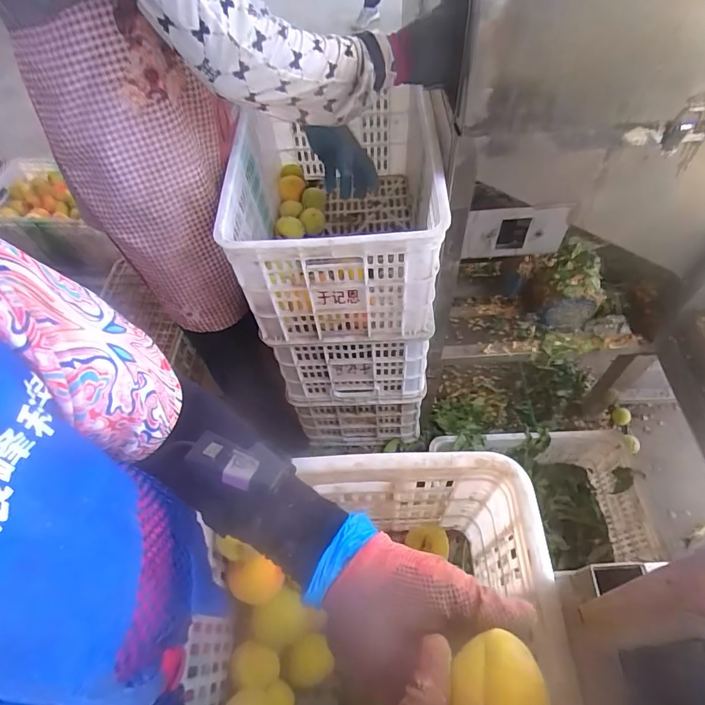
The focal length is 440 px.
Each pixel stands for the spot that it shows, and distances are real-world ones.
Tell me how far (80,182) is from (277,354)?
1.464ft

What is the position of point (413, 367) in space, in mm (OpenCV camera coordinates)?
(132, 33, 962)

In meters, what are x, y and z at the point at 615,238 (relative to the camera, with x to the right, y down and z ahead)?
(0.528, -0.229, 0.889)

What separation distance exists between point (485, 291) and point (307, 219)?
1.711 ft

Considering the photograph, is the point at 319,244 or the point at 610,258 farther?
the point at 610,258

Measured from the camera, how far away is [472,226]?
2.692 ft

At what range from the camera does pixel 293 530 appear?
1.049 feet

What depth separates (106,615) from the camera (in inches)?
8.41

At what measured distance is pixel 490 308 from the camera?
1.20 m

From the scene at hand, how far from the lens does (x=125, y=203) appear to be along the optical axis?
0.68 meters

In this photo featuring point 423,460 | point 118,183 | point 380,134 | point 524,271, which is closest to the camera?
point 423,460

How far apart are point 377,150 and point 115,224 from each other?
0.61 m

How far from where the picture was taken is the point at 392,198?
1.06m

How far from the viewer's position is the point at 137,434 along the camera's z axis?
31.5 cm

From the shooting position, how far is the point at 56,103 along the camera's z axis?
0.59m

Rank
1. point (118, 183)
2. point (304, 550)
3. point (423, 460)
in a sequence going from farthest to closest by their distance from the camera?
1. point (118, 183)
2. point (423, 460)
3. point (304, 550)

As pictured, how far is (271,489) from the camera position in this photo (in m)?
0.30

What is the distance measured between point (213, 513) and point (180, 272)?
557 mm

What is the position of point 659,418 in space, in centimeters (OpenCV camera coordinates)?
(108.5, 23.3, 156.4)

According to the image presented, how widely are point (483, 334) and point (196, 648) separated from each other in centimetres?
148.9

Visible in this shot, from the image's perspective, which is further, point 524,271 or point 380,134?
point 524,271

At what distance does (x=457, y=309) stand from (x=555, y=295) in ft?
0.84

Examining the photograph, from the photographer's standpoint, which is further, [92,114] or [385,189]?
[385,189]
